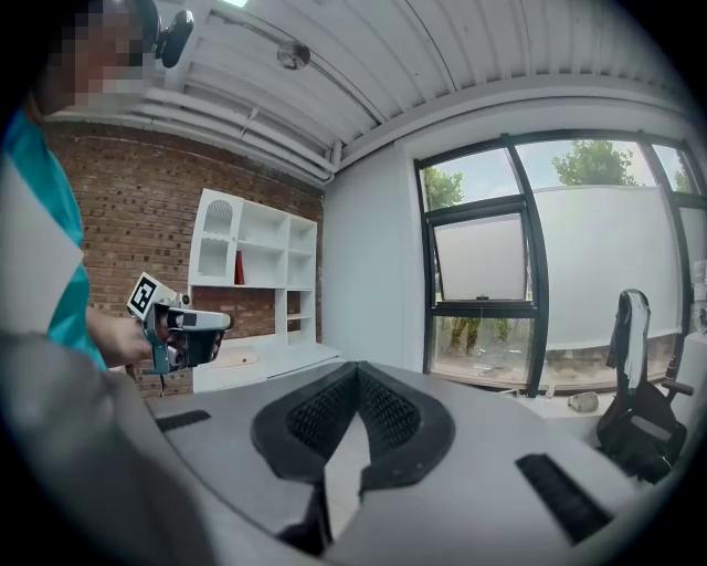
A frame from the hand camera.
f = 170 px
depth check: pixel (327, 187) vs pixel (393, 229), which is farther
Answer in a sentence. Of the pair pixel (327, 187) and pixel (393, 229), the one farther out is pixel (327, 187).
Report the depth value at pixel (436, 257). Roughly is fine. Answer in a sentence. Pixel (436, 257) is at a depth of 5 feet.
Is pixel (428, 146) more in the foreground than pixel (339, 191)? yes
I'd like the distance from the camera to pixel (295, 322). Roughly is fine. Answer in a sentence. Measured from the camera, pixel (295, 322) is 5 feet away.
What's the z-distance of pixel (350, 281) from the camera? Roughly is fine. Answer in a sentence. The range from the camera to pixel (350, 281) is 5 feet.
